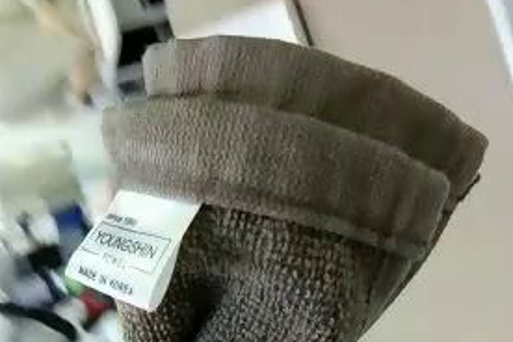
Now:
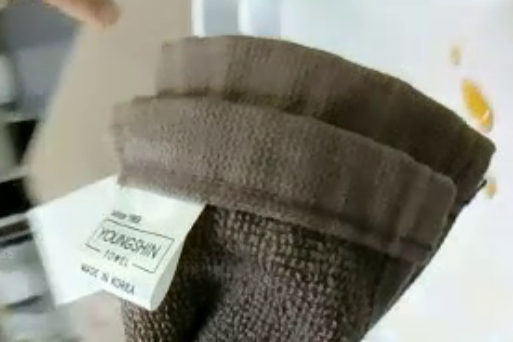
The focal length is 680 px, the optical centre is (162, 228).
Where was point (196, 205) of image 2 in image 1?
moved
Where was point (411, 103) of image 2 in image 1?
on the gripper
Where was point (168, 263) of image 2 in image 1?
moved
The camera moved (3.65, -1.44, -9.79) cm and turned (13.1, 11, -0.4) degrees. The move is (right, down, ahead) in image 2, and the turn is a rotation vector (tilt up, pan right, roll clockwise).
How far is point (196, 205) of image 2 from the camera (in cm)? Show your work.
Match in image 1: it moved, so can't triangulate
Depth ≈ 11.5 cm
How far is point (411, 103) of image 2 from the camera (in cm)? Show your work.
Match in image 1: it moves with the camera, so can't triangulate
Depth ≈ 11.3 cm
